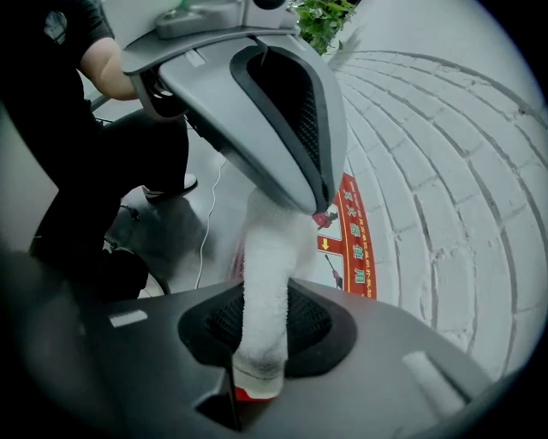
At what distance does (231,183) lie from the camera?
2.713 ft

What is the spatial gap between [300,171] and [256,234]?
56 mm

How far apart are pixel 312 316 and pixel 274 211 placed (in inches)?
2.92

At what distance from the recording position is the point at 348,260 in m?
0.159

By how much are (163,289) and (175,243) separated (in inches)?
9.42

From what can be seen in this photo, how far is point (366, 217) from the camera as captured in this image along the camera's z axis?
0.706ft

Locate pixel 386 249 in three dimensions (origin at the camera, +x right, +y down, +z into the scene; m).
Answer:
(0.226, 0.069, 0.204)

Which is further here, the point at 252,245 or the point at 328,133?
the point at 252,245

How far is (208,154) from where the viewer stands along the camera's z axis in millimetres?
866

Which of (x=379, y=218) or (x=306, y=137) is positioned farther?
(x=379, y=218)

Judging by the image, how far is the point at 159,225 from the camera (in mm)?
571

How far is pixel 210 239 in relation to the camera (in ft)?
2.100

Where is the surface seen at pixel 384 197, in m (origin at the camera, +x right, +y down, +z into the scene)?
(0.253, -0.041, 0.237)

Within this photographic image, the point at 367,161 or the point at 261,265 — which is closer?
the point at 261,265

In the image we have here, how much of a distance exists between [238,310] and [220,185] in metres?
0.829

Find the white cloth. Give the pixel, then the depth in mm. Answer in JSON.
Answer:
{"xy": [269, 258], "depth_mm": 85}

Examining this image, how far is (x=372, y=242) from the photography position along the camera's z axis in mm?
238

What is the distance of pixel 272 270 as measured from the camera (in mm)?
83
